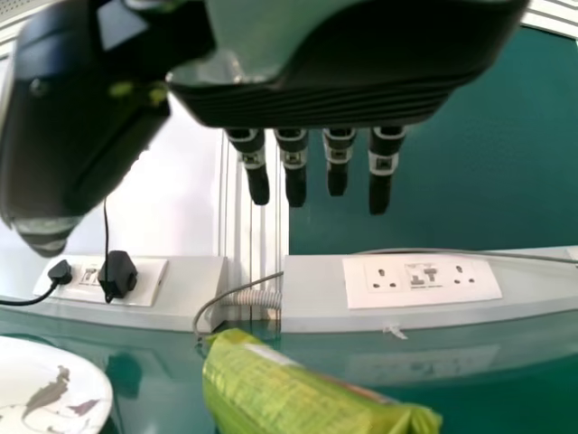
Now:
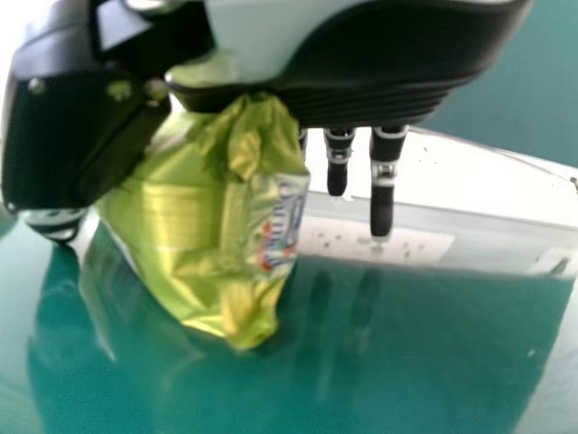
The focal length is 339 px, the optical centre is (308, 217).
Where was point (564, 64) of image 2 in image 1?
[558, 156]
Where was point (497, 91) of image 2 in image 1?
[503, 202]
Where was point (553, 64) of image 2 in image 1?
[548, 160]
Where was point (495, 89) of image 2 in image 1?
[501, 200]
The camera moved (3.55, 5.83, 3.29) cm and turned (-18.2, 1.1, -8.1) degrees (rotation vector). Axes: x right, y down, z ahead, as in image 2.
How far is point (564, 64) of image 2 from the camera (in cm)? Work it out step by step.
Match in image 1: (558, 156)
Lens distortion: too large to triangulate
Depth ≈ 46.7 cm
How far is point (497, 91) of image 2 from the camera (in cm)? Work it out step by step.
Match in image 1: (503, 202)
Lens distortion: too large to triangulate
Depth ≈ 48.8 cm
